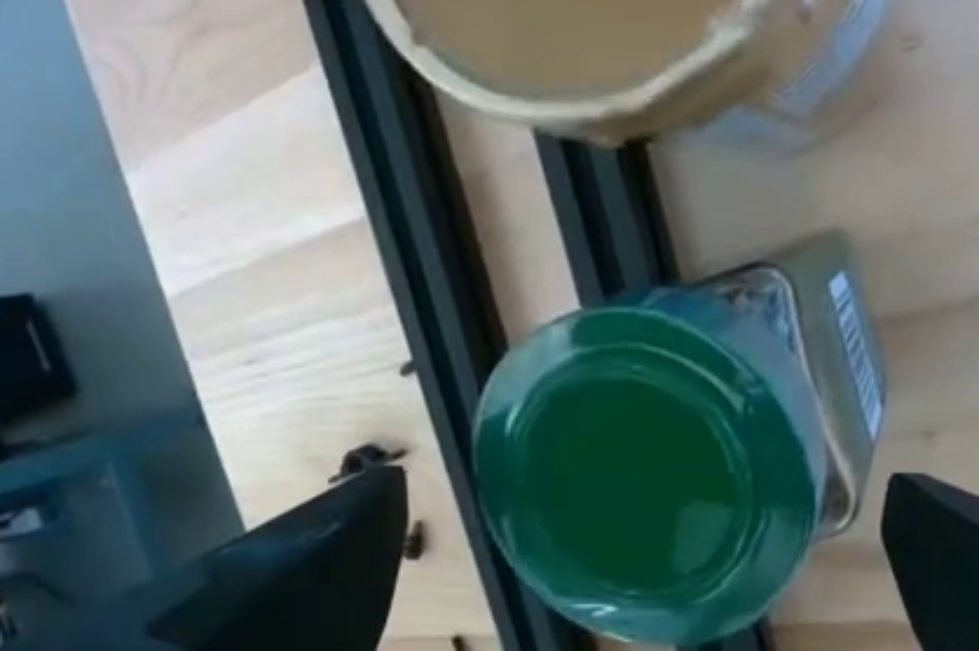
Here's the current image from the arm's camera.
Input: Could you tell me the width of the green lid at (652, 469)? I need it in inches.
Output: 1.9 in
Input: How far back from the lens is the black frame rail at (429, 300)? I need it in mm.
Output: 219 mm
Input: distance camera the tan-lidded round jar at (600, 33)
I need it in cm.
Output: 8.3 cm
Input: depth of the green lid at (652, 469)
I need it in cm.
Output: 9.7 cm
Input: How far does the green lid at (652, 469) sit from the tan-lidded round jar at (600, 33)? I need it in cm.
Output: 5.2 cm
